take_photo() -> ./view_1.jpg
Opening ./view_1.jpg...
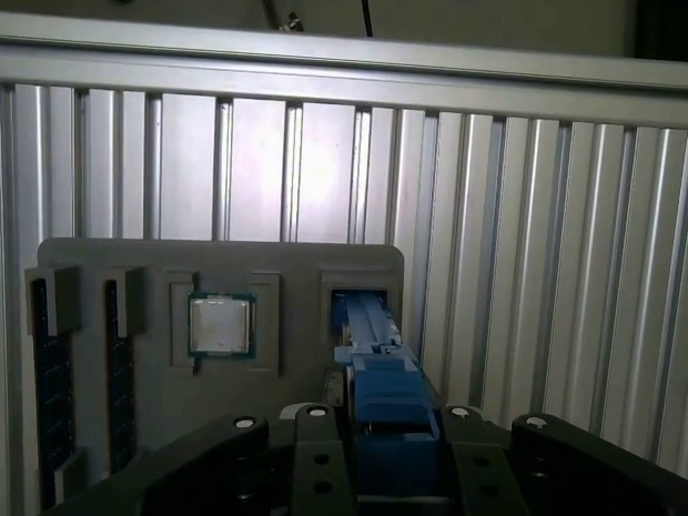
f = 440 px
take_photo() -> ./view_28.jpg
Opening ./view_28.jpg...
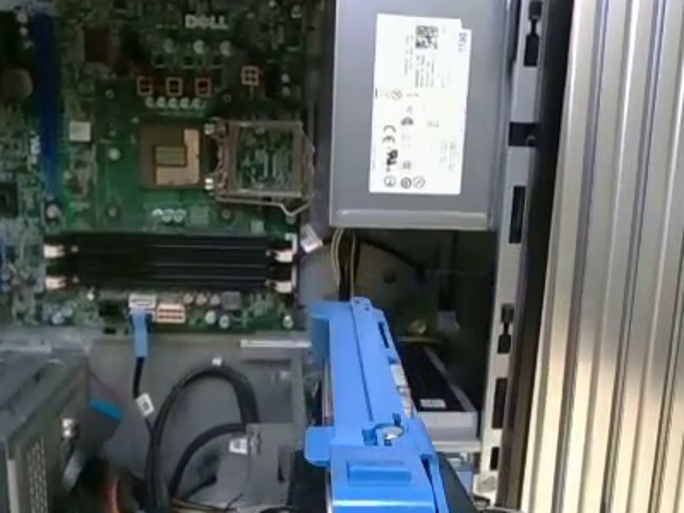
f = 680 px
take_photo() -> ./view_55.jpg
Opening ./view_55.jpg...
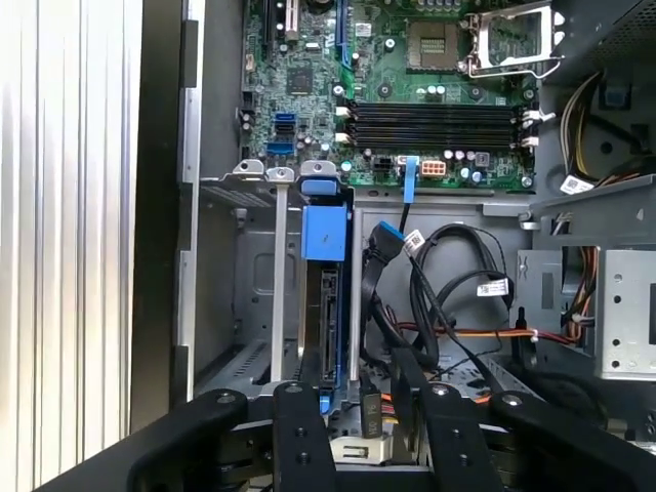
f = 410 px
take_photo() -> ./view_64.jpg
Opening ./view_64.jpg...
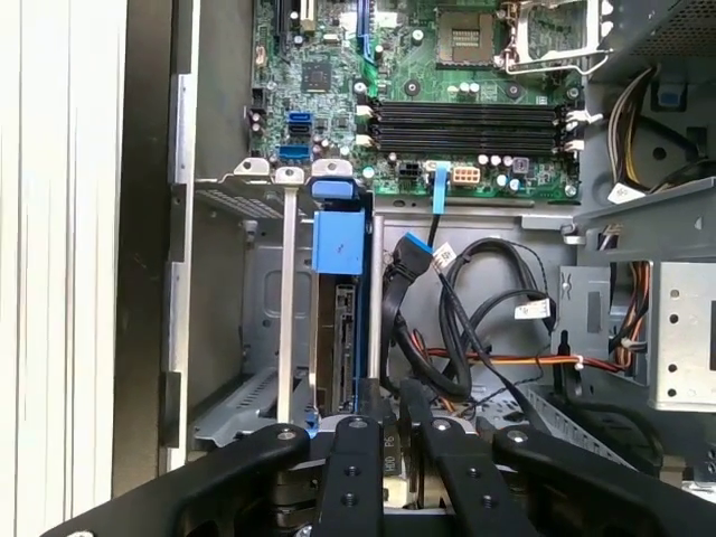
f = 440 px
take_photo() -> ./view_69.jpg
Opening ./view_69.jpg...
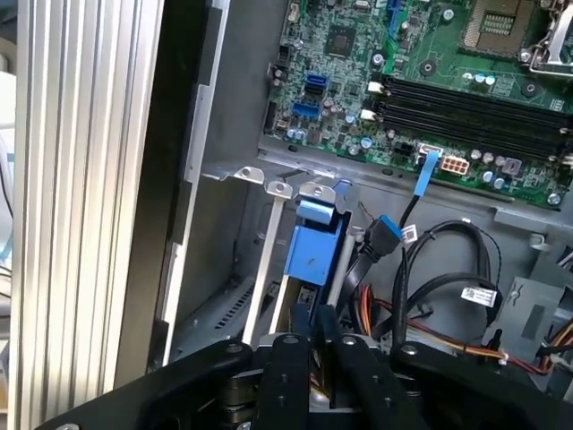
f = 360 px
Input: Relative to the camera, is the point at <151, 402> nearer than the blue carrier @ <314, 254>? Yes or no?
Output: Yes.
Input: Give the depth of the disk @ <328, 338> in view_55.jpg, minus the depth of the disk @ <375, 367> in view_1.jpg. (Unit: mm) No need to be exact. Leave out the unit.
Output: 60
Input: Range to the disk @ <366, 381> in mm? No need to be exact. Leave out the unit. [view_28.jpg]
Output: 180
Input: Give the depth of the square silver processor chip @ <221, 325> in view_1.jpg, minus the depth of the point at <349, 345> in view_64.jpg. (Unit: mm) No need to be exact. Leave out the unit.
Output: 43
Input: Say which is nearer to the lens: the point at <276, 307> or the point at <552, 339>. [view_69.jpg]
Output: point at <276, 307>
